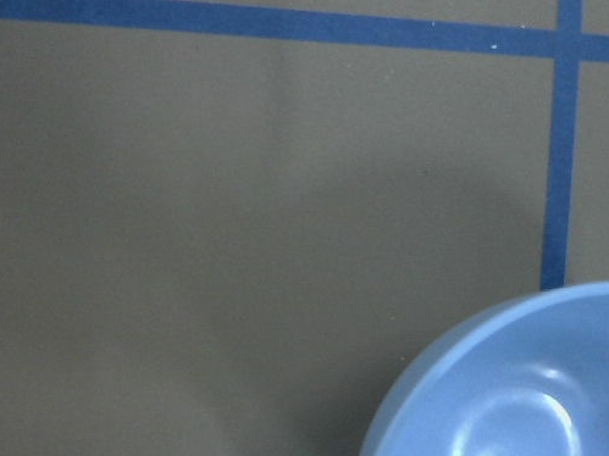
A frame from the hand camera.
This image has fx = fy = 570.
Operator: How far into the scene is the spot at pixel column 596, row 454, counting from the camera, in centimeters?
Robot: Estimated at 20.1 cm.
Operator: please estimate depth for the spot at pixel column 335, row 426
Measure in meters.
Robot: Approximately 0.206 m.
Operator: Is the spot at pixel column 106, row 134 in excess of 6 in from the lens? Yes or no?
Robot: yes
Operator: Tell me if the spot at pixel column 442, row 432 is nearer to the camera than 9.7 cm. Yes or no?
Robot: no
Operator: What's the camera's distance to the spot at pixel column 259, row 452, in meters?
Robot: 0.202 m from the camera.
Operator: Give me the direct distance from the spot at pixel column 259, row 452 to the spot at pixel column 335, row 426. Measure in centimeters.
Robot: Best guess: 2.9 cm.
